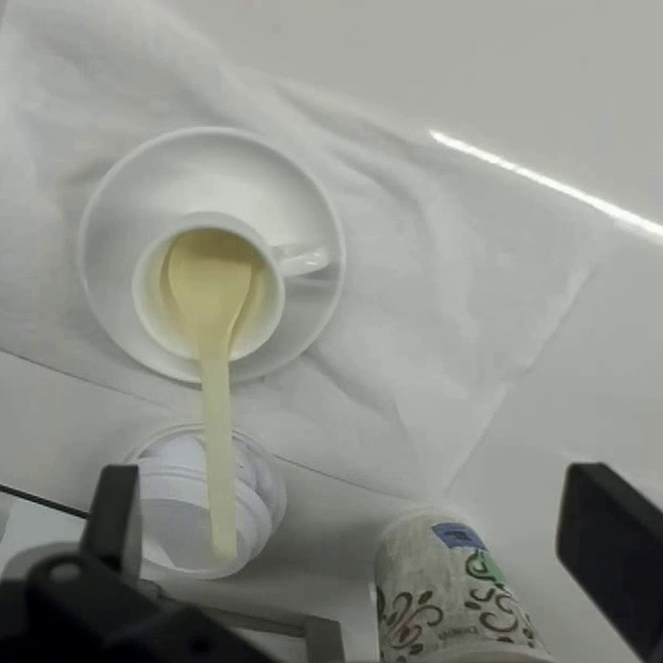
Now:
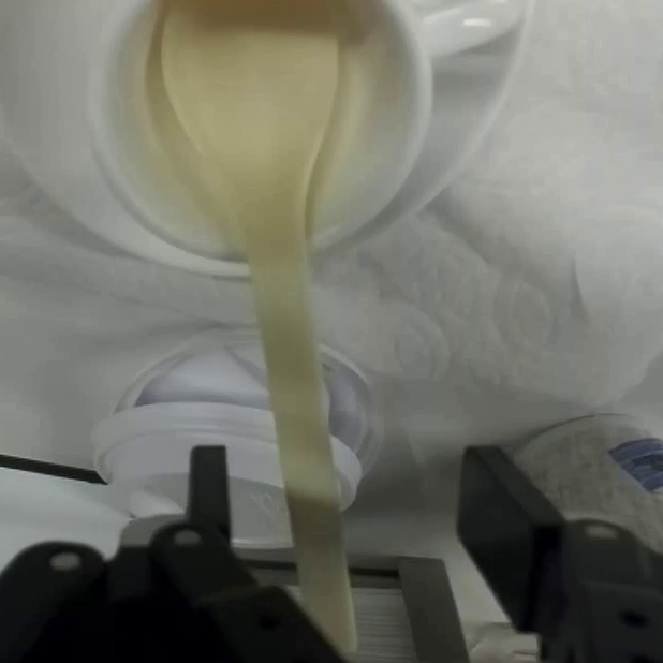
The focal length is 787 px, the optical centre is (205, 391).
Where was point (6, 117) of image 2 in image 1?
[90, 287]
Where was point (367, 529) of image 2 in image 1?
[284, 589]
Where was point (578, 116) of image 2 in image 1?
[386, 316]
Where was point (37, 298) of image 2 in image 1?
[85, 392]
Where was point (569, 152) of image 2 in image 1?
[383, 335]
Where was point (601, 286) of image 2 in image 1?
[414, 416]
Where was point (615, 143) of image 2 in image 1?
[408, 332]
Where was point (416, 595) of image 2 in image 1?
[316, 643]
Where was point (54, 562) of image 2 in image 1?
on the gripper
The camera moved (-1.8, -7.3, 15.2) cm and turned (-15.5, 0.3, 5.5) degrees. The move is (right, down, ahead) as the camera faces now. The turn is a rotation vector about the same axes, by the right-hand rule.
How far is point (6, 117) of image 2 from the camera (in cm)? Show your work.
In image 1: (90, 287)
Lens distortion: small
Without the rotation = (90, 287) rotated by (15.5, -0.3, -5.5) degrees = (56, 70)
Shift in x = 56 - 6 = 50 px
Pixels from centre = 56 - 205 = -149 px
Depth = (focal length * move right - pixels from centre * move ahead) / shift = (787 * (-1.8) - (-149) * 15.2) / 50 = (-1416.6 - (-2264.8)) / 50 = 848.2 / 50 = 17.0 cm
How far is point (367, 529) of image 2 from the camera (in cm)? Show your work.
In image 1: (284, 589)
Lens distortion: small
Without the rotation = (284, 589) rotated by (15.5, -0.3, -5.5) degrees = (286, 364)
Shift in y = 364 - 529 = -165 px
Pixels from centre = 364 - 391 = -27 px
Depth = (focal length * move down - pixels from centre * move ahead) / shift = (787 * (-7.3) - (-27) * 15.2) / (-165) = (-5745.1 - (-410.4)) / (-165) = -5334.7 / (-165) = 32.3 cm
